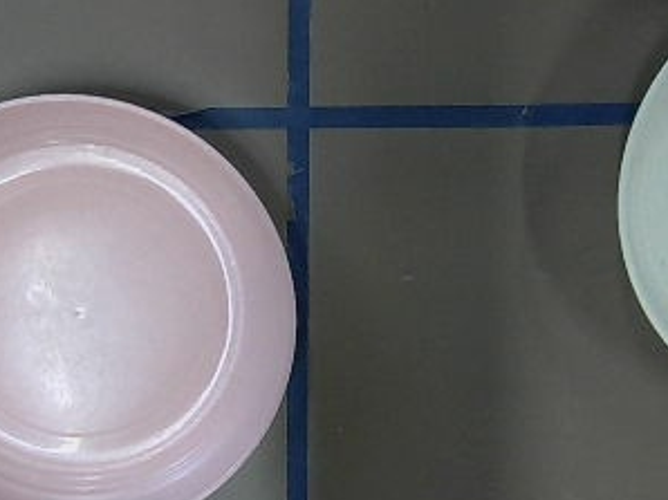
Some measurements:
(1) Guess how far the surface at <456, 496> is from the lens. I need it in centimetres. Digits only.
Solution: 50.8
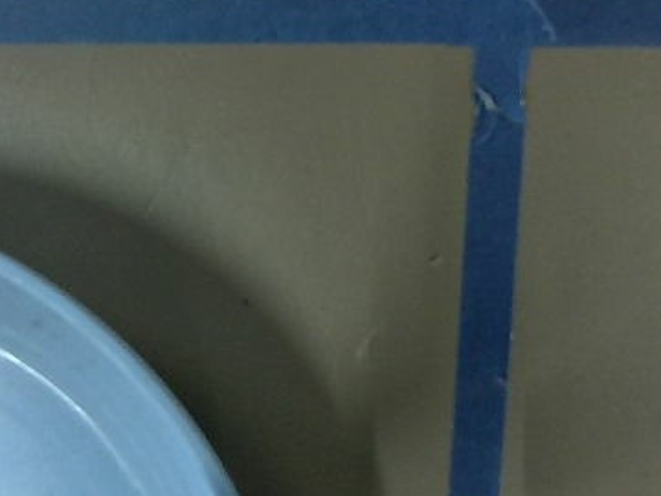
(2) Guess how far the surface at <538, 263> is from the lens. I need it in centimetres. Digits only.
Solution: 16.8
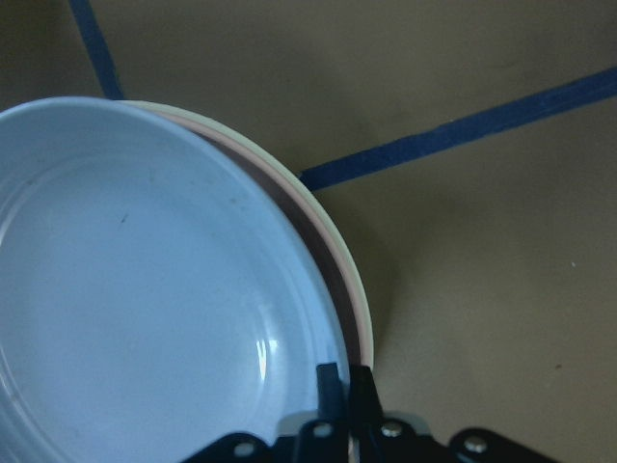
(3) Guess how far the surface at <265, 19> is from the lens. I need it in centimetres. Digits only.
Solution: 18.4
